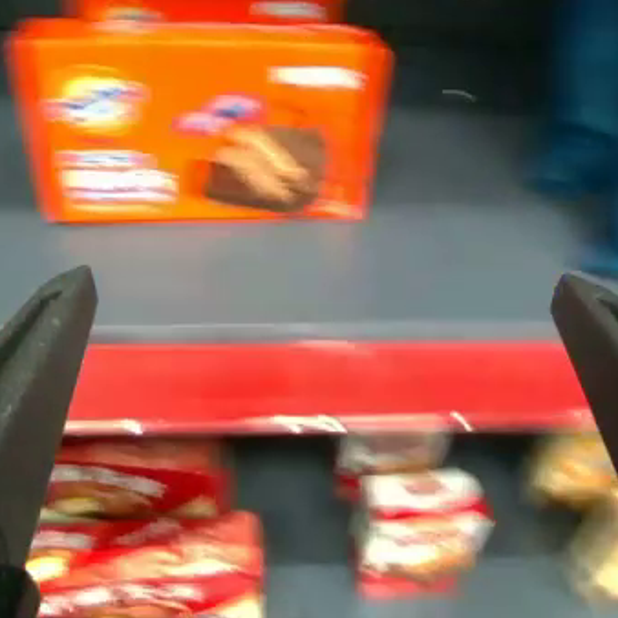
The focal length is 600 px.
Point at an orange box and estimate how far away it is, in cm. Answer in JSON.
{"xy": [198, 121], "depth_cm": 31.3}
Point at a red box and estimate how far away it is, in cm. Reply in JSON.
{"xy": [139, 478], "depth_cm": 56.4}
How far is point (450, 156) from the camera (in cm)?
43.2
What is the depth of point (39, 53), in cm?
28.3
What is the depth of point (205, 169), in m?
0.331
